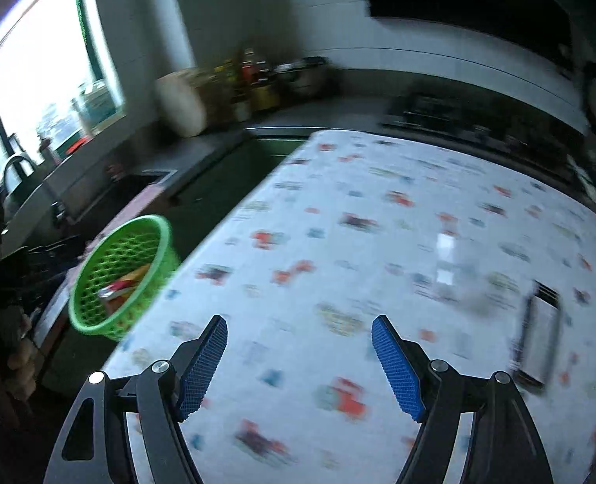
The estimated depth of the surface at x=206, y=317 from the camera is 0.26 m.
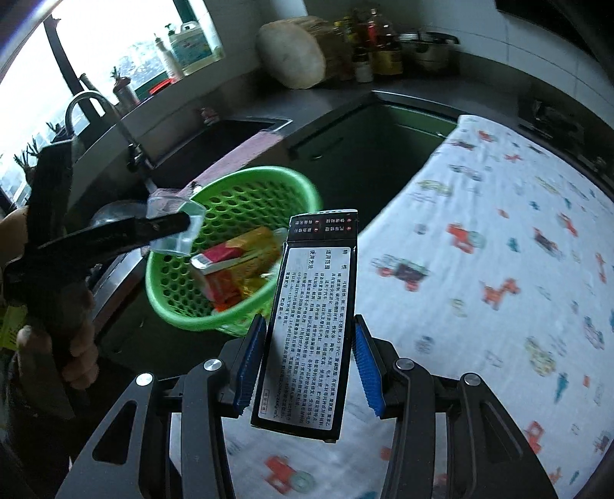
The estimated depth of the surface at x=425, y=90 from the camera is 0.51 m.
